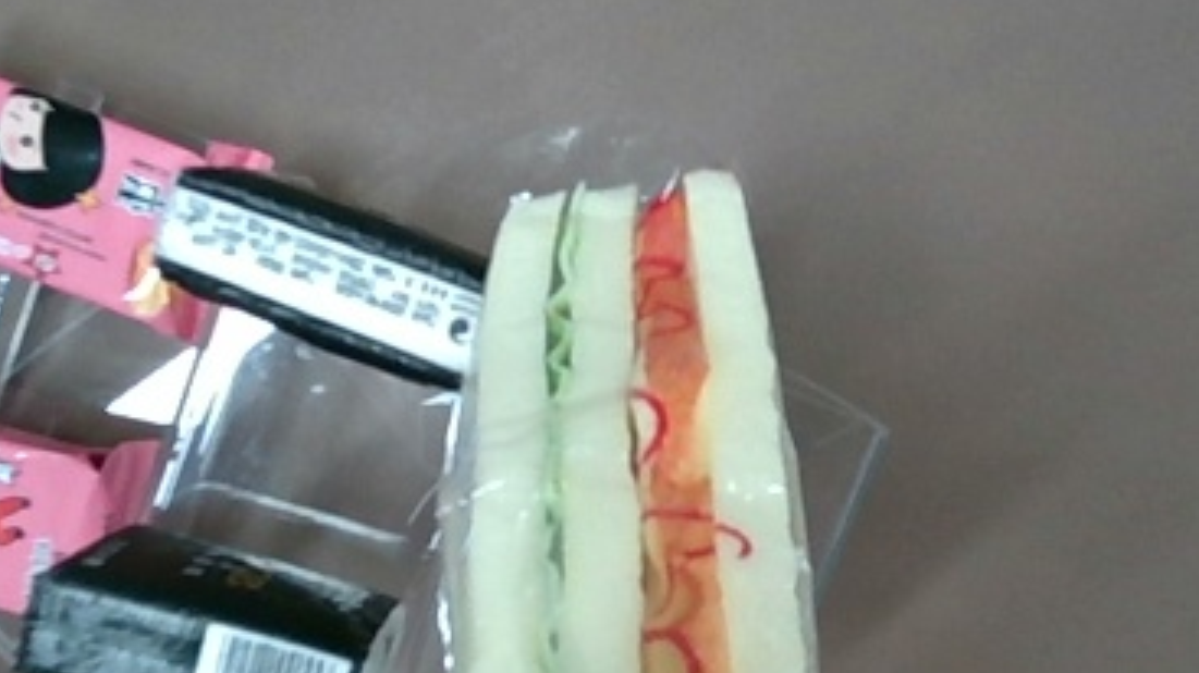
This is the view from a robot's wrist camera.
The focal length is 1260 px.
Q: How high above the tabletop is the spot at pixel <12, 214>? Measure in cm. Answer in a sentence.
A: The spot at pixel <12, 214> is 6.6cm above the tabletop.
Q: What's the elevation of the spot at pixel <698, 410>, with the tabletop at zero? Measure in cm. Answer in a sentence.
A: Measured up from the tabletop, the spot at pixel <698, 410> is at 20.1cm.
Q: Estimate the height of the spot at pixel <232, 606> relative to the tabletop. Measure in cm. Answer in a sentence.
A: Relative to the tabletop, the height of the spot at pixel <232, 606> is 13.7cm.
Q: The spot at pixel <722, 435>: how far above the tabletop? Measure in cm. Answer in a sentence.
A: Measured up from the tabletop, the spot at pixel <722, 435> is at 20.4cm.
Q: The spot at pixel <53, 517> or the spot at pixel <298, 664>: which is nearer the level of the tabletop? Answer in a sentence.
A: Of the spot at pixel <53, 517> and the spot at pixel <298, 664>, the spot at pixel <53, 517> is lower.
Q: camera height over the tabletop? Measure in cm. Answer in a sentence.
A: The lens's height over the tabletop is 41.2cm.
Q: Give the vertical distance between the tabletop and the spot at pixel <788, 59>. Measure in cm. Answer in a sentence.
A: Measured up from the tabletop, the spot at pixel <788, 59> is at 0.0cm.
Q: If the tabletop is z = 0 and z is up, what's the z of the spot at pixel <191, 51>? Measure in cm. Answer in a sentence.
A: Measured up from the tabletop, the spot at pixel <191, 51> is at 0.0cm.
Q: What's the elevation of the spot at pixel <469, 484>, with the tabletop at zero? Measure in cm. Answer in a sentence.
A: Relative to the tabletop, the height of the spot at pixel <469, 484> is 20.5cm.
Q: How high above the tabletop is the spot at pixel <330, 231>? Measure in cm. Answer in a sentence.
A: Relative to the tabletop, the height of the spot at pixel <330, 231> is 14.2cm.
